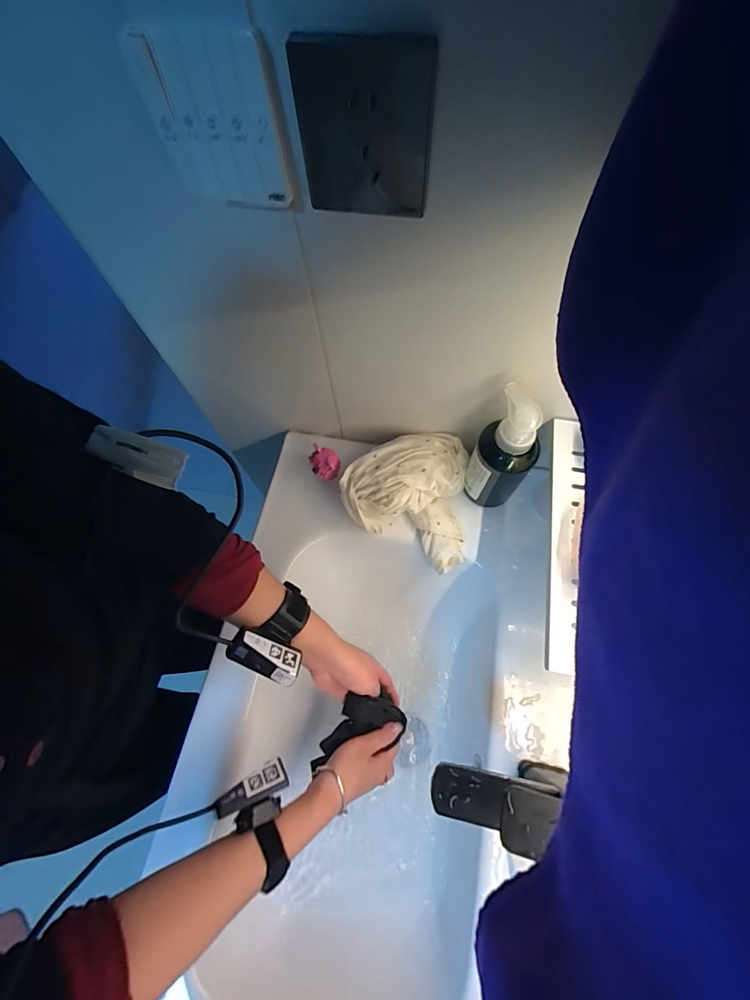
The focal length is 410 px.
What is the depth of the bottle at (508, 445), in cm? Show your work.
Edges: (533, 401), (476, 504)
Real size ≈ 14.2 cm
Size in the image = sqrt((533 - 476)^2 + (504 - 401)^2) = 118 px
Depth = focal length * real size / size in the image = 410 * 14.2 / 118 = 49.3 cm
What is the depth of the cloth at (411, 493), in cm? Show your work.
Edges: (438, 434), (438, 573)
Real size ≈ 18.7 cm
Size in the image = 573 - 434 = 139 px
Depth = focal length * real size / size in the image = 410 * 18.7 / 139 = 55.2 cm
